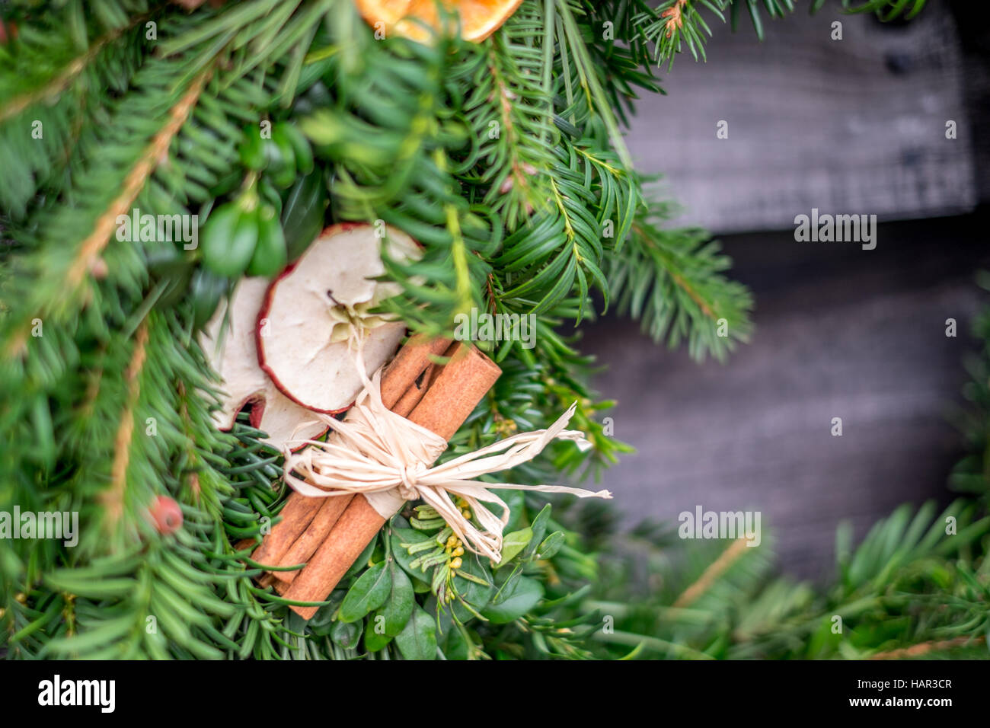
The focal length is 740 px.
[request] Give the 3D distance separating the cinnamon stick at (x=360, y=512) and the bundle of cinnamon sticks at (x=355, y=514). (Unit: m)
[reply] around 0.002 m
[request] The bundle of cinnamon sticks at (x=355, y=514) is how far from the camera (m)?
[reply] around 0.214 m
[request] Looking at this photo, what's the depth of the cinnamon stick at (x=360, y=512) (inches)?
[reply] around 8.4 in
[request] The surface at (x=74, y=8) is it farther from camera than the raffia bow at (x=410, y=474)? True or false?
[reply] false
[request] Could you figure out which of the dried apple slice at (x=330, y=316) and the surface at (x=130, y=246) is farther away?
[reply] the dried apple slice at (x=330, y=316)
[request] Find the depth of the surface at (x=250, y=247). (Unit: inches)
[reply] around 6.5 in
